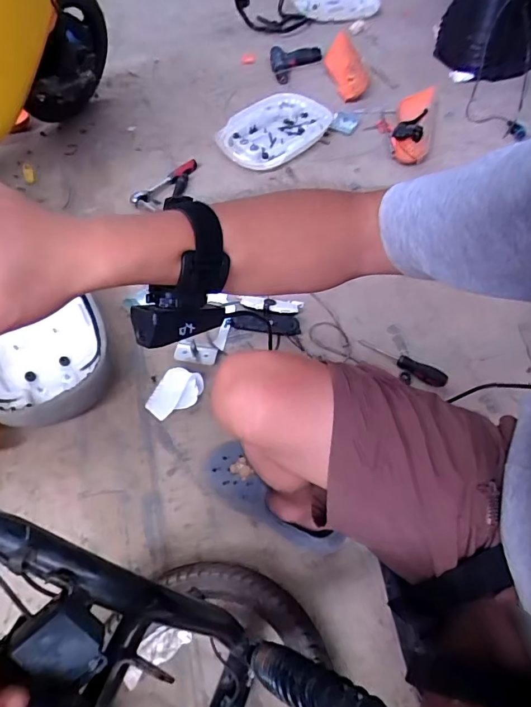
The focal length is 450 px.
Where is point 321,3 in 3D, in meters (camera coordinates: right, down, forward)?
(0.283, -1.780, 2.271)

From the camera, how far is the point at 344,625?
70.9cm

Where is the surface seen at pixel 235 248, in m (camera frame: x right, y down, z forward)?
(-0.021, -0.073, 0.311)

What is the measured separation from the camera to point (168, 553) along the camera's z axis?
76.3 cm

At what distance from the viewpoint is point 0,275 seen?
0.753ft

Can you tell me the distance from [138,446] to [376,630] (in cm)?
52.0

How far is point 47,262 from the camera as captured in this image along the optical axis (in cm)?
24.1

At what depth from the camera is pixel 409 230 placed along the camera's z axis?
330 millimetres

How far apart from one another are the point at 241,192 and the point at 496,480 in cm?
113.5

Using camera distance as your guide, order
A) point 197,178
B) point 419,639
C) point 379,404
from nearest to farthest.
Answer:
point 379,404, point 419,639, point 197,178

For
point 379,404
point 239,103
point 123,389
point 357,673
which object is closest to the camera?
point 379,404

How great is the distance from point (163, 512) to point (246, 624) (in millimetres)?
230

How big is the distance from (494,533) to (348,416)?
0.176 m

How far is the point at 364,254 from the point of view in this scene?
35.8cm

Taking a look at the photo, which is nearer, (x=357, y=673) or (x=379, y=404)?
(x=379, y=404)

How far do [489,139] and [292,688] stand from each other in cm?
157.1

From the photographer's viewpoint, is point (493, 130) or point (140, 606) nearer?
point (140, 606)

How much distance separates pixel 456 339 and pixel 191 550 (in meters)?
0.705

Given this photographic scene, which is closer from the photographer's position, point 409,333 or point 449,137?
point 409,333

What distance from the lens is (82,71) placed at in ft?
4.578

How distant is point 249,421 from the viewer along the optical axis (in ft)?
1.346

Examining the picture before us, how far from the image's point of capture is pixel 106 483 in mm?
832

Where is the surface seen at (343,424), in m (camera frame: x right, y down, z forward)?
(0.073, 0.067, 0.421)
